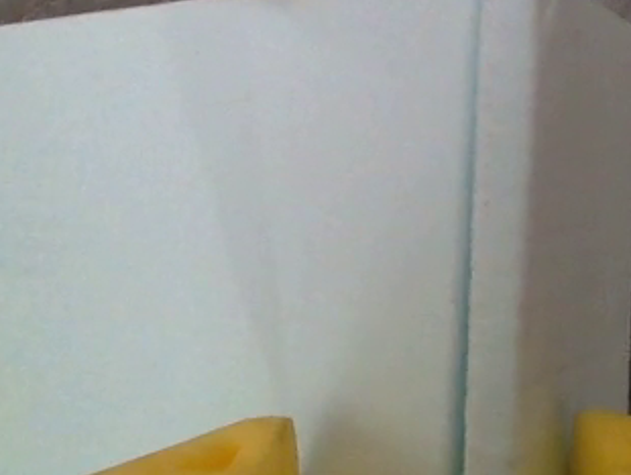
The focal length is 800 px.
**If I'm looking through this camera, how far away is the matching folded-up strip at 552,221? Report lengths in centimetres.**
9.3 cm.

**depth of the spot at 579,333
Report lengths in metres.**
Approximately 0.100 m.

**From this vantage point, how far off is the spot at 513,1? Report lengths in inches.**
Approximately 3.5 in.

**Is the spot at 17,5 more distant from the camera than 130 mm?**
yes

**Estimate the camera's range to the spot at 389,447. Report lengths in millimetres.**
99 mm from the camera.

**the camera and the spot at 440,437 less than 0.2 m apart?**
yes

